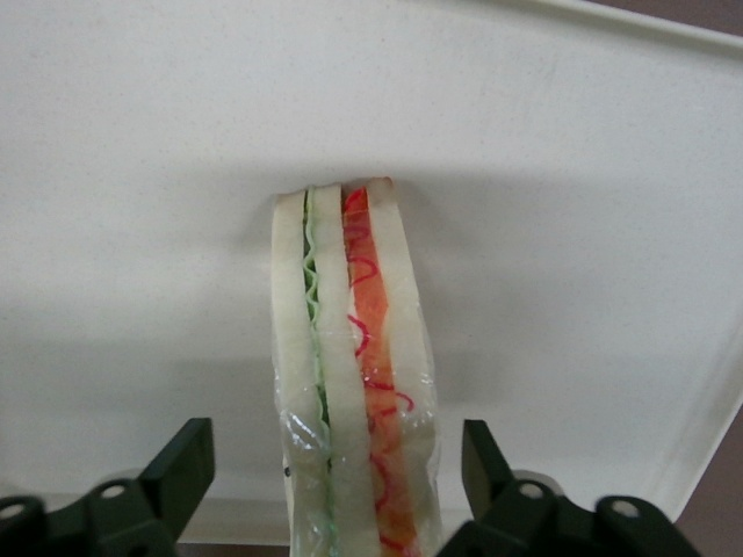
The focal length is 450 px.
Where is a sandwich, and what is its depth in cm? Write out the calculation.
Pixel: (348, 384)
Endpoints: (274, 375), (433, 365)
Size in pixels = √((433 - 274)² + (375 - 365)²) = 159 px
Actual size ≈ 4.8 cm
Distance from the camera = focal length × actual size / size in pixels = 450 × 4.8 / 159 = 13.6 cm
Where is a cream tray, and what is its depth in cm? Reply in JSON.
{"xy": [139, 174], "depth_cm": 17.0}
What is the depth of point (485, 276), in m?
0.200
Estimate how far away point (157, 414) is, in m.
0.211
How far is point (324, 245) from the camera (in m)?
0.153
